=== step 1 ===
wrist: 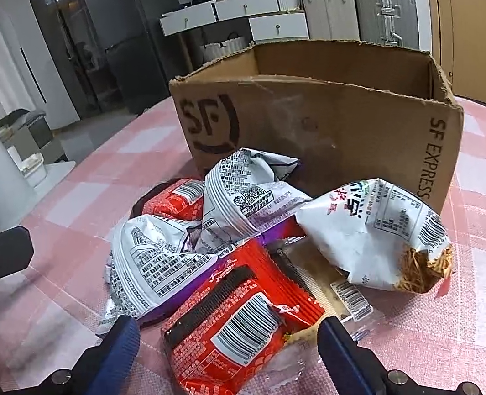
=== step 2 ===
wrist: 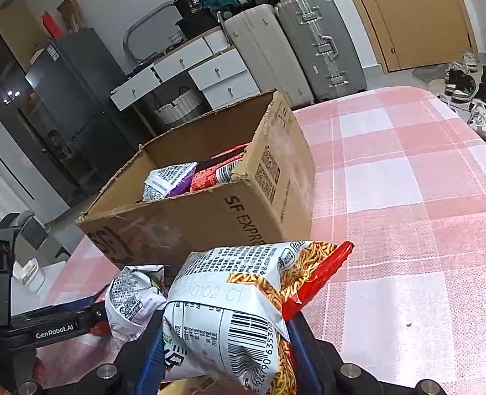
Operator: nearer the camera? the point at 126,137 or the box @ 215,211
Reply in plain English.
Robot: Measured from the camera, the closer of the point at 126,137 and the box @ 215,211 is the box @ 215,211.
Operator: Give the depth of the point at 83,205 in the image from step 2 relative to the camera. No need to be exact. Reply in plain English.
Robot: The camera's distance to the point at 83,205 in the image from step 2 comes out to 268 centimetres.
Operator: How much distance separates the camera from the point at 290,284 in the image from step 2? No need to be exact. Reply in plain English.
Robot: The point at 290,284 in the image from step 2 appears at a camera distance of 10 centimetres.
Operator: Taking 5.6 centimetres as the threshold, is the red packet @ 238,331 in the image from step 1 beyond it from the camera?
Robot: yep
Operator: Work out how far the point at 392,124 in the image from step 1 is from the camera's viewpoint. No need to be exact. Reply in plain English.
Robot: Measured from the camera, the point at 392,124 in the image from step 1 is 13 centimetres away.
